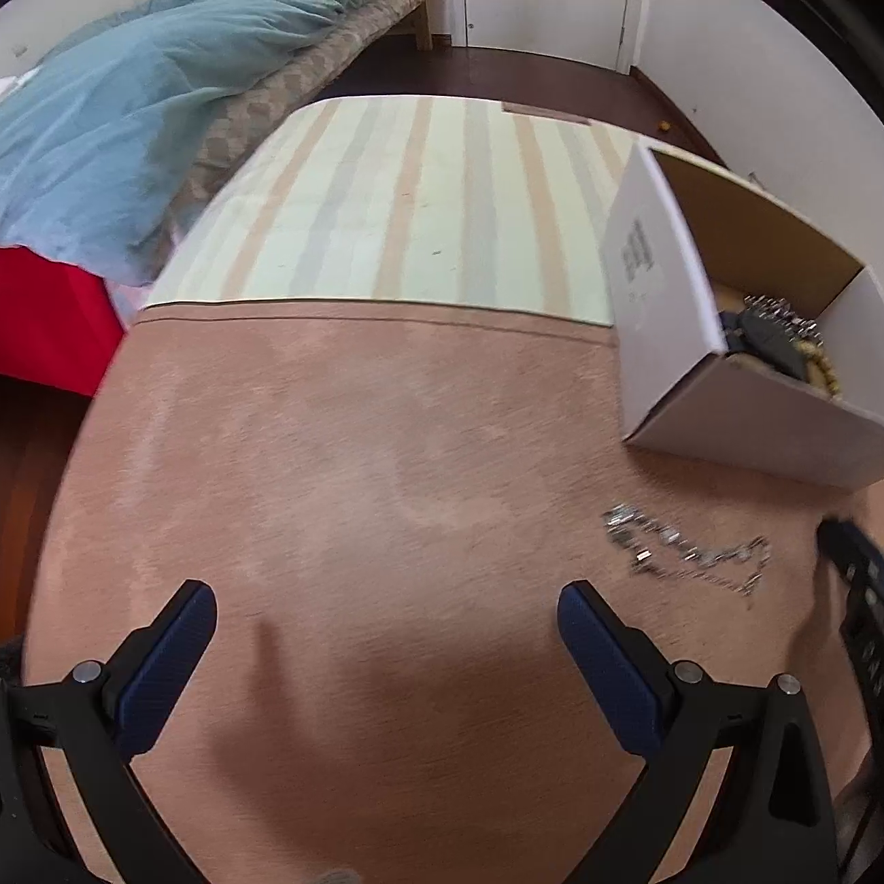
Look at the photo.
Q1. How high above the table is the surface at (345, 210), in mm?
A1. 0 mm

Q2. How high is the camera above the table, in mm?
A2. 148 mm

